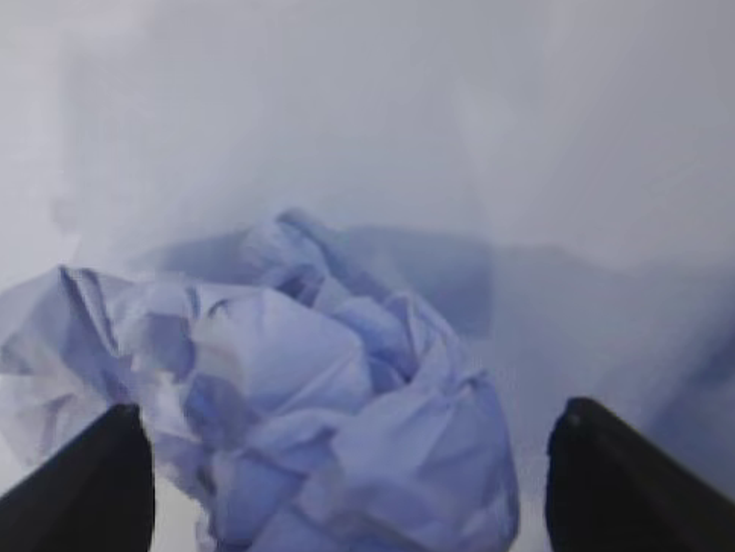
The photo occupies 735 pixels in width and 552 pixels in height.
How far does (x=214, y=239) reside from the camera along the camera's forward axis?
0.489ft

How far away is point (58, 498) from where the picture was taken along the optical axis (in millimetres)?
87

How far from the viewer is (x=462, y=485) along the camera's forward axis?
0.314 ft

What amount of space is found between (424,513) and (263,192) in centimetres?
7.5

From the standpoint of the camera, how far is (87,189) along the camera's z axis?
0.151 metres

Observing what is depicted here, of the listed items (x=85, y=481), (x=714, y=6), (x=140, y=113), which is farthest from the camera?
(x=140, y=113)

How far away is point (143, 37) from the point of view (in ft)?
0.462

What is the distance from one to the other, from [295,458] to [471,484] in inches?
0.90

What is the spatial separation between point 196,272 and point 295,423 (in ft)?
0.206

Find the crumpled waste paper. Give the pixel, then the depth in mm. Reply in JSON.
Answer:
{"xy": [321, 432], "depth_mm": 96}

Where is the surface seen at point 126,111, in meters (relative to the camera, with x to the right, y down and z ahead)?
(-0.047, -0.032, 0.145)

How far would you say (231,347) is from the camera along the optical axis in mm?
109

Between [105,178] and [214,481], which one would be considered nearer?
[214,481]

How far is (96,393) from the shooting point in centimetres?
12.3

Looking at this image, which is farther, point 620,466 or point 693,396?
point 693,396

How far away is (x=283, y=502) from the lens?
3.75 inches

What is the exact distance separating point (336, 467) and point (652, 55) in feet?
0.284

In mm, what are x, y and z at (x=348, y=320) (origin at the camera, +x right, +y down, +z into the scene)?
(-3, 7, 112)
